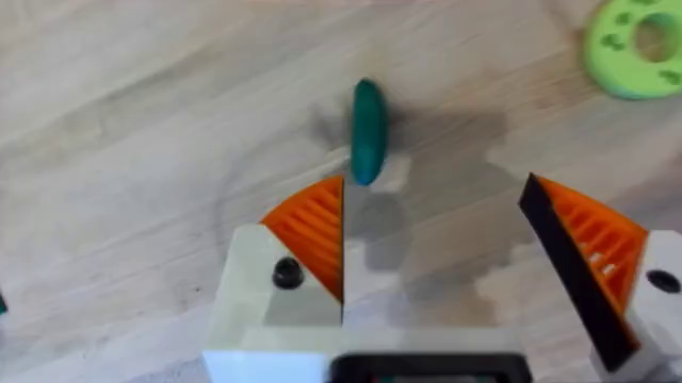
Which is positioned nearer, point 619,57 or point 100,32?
point 619,57

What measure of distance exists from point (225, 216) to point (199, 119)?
0.097 m

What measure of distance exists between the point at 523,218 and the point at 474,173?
5.8 cm

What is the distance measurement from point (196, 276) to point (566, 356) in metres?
0.344

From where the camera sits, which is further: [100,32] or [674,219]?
[100,32]

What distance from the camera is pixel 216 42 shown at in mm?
377

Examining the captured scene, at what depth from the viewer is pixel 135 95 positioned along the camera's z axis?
384 millimetres

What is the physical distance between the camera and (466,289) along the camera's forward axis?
1.141ft

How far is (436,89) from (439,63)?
0.024 meters

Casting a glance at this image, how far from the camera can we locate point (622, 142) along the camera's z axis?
0.334 m

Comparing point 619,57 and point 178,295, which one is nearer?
point 619,57

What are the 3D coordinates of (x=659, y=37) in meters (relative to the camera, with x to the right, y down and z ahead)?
(0.271, -0.133, 0.328)

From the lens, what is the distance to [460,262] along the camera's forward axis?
34.8cm

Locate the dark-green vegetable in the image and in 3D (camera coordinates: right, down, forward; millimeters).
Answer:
(369, 130), at (26, -54, 320)

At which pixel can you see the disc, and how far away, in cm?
(637, 45), 33.0 cm

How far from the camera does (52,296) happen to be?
15.41 inches

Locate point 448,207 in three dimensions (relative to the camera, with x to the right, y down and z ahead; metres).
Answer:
(0.099, 0.011, 0.350)

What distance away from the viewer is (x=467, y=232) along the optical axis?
34.8cm

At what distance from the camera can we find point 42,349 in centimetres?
39.3
